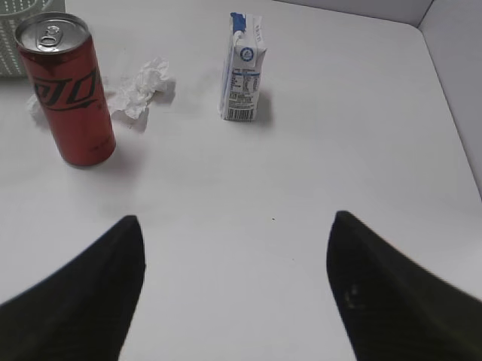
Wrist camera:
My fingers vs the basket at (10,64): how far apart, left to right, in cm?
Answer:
left 24.4 centimeters
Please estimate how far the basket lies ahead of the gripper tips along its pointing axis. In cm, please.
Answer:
32.6 centimeters
